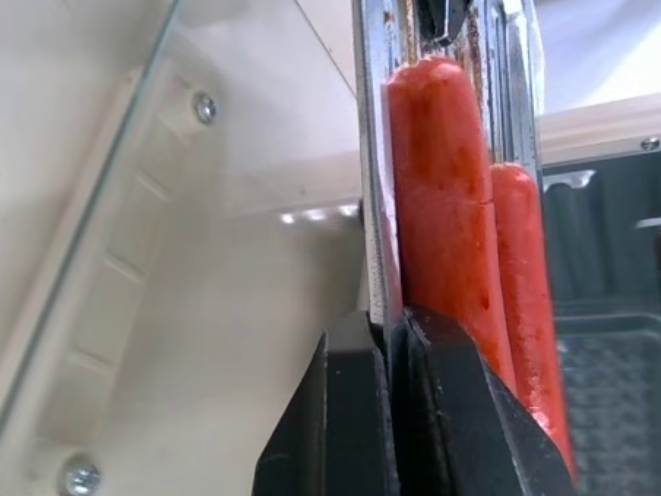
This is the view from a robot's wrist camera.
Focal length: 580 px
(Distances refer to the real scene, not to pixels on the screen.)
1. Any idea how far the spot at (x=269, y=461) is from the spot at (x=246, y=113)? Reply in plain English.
The segment joining the spot at (x=269, y=461) and the spot at (x=246, y=113) has a length of 0.24 metres.
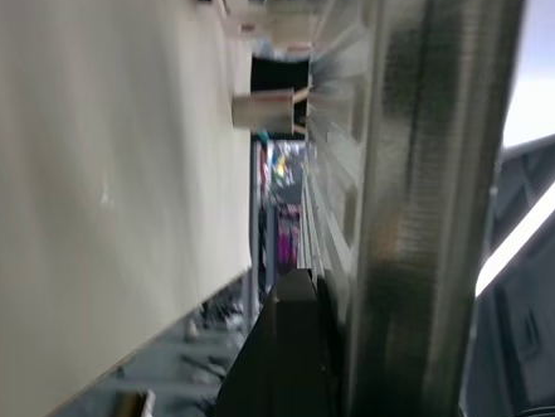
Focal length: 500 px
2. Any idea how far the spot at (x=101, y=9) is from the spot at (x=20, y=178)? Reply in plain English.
The segment joining the spot at (x=101, y=9) and the spot at (x=20, y=178) has a length of 0.08 metres.
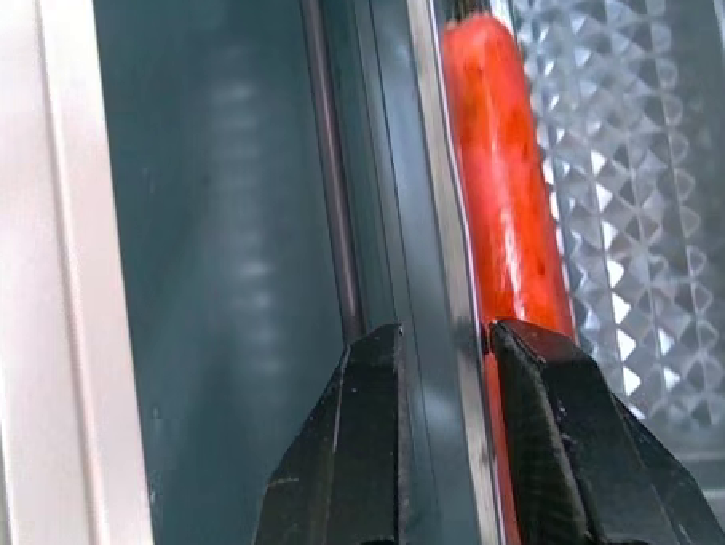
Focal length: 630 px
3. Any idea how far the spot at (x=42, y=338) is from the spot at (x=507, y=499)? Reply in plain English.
The segment joining the spot at (x=42, y=338) and the spot at (x=507, y=499) has a length of 0.07 metres.
